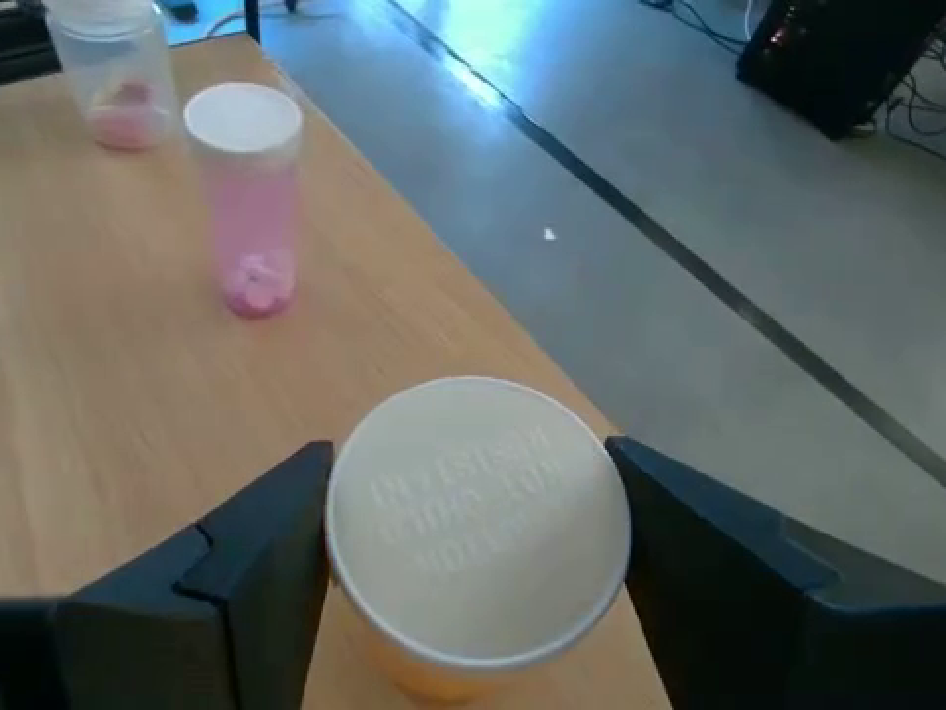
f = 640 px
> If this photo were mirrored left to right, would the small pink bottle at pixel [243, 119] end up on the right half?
yes
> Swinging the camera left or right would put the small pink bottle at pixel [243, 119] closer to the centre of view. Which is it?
left
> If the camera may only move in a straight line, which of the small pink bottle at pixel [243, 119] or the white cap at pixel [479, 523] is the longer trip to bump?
the small pink bottle
